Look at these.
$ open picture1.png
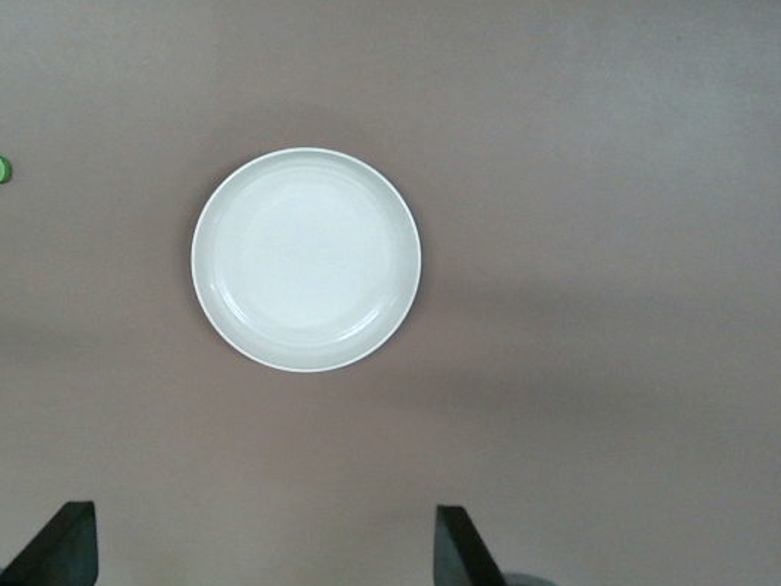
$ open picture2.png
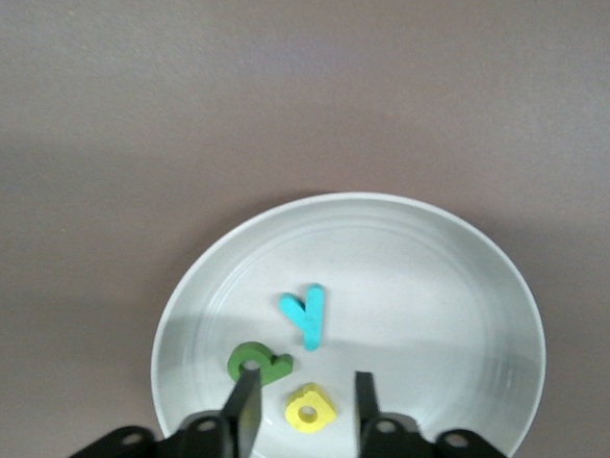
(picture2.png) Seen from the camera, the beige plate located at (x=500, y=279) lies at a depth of 20 centimetres.
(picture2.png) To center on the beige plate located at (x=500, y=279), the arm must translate right.
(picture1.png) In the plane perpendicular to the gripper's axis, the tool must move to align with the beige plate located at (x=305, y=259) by 1 centimetre to the right and 6 centimetres up.
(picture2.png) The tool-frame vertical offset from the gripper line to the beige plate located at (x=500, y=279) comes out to 4 centimetres up.
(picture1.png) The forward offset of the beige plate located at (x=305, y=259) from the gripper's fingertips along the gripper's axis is 36 centimetres.
